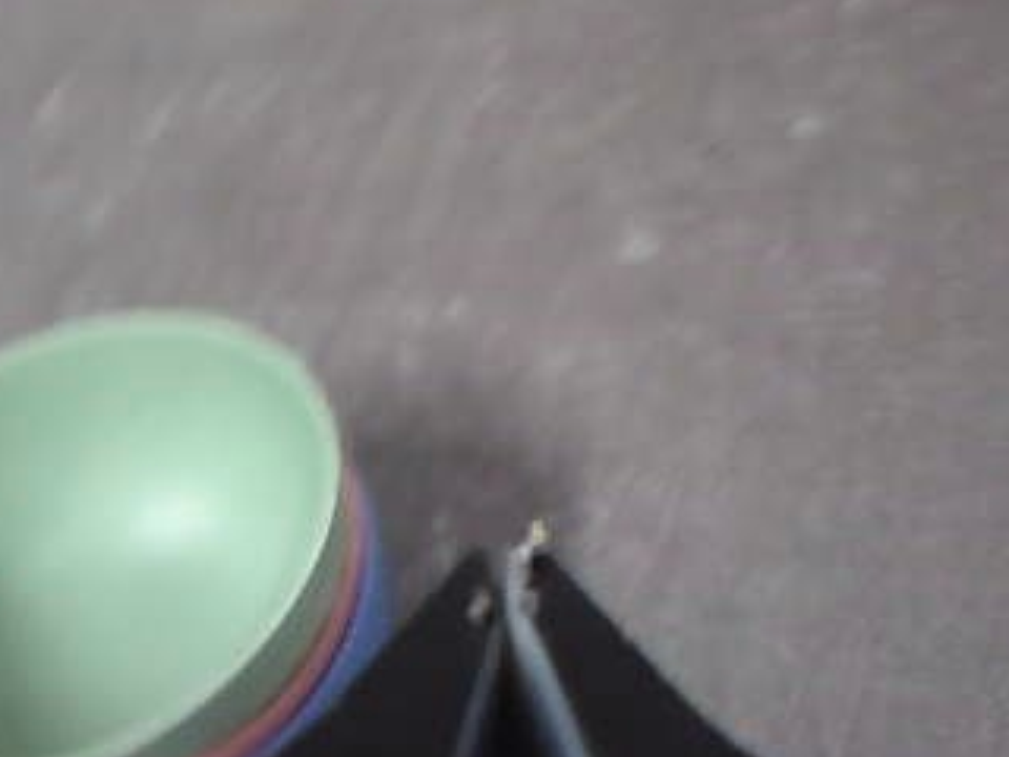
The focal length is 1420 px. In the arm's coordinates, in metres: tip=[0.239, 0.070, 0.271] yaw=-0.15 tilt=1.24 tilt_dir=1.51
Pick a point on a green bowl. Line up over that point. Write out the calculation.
Green bowl: pixel (64, 544)
Where the gripper would land: below the image
Offset right in the image ≈ -0.203 m
Offset up in the image ≈ 0.216 m
Image right, in the arm's axes = (cos(yaw), sin(yaw)) = (cos(-0.15), sin(-0.15)) = (0.989, -0.149)
Image up, in the arm's axes = (-sin(yaw), cos(yaw)) = (0.149, 0.989)
Move = offset right × image right + offset up × image up = -0.203 × (0.989, -0.149) + 0.216 × (0.149, 0.989) = (-0.169, 0.244) m
New position = tip + move = (0.239, 0.070) + (-0.169, 0.244) = (0.070, 0.314) m
Distance to move = √((-0.169)² + 0.244²) = 0.297 m
Lined up already (within 0.02 m)? 0.297 ≥ 0.02, so no
